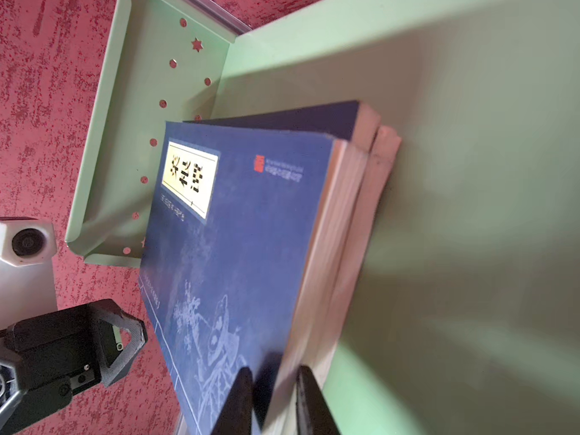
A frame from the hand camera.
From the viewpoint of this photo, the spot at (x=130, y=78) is 0.206 m away.
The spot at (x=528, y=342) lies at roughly 0.078 m from the camera.
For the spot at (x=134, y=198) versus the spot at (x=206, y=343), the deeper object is the spot at (x=134, y=198).
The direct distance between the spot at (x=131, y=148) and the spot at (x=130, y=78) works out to 0.048 m.
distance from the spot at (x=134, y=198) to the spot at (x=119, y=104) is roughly 0.069 m
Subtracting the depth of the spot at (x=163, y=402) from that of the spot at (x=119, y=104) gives -0.521 m.
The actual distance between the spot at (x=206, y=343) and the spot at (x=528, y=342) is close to 0.112 m.
